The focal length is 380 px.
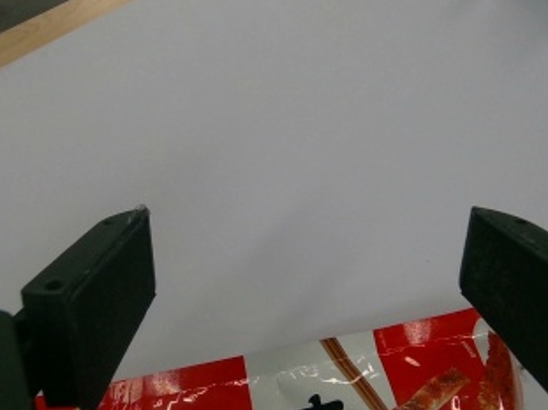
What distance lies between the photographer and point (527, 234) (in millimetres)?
81

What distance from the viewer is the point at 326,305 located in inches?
7.46

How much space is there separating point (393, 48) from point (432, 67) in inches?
1.35

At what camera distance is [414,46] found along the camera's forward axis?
0.297 metres

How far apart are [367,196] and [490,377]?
0.108 metres

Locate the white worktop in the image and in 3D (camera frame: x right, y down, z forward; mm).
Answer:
(289, 127), at (10, -52, 255)

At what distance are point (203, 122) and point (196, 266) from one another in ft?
0.350

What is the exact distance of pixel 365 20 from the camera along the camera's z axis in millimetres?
318

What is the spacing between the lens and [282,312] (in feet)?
0.618

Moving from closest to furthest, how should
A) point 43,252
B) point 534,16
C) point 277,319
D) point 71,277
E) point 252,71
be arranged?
point 71,277 < point 277,319 < point 43,252 < point 252,71 < point 534,16

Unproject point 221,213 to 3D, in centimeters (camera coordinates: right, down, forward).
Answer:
(-3.1, 0.5, 22.1)

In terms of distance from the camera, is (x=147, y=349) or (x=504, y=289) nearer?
(x=504, y=289)

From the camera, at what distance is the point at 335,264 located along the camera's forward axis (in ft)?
0.661

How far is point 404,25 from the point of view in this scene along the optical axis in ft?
1.025

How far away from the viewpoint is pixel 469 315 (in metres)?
0.167

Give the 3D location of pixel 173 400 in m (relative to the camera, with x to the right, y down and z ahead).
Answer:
(-0.043, 0.083, 0.160)

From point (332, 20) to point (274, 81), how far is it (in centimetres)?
9.0

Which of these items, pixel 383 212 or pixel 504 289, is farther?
pixel 383 212
